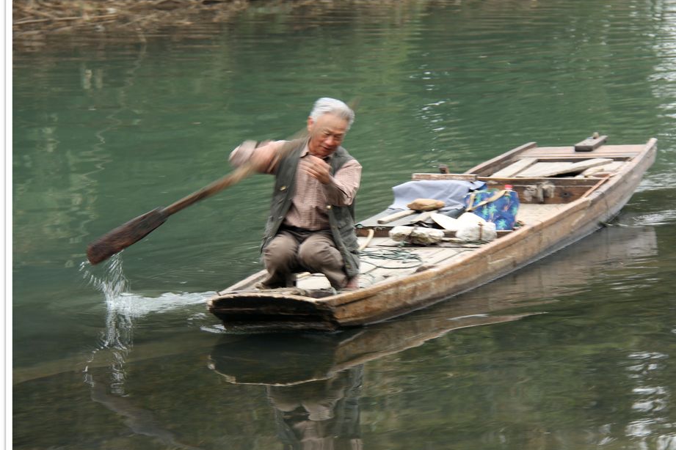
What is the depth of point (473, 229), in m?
14.609
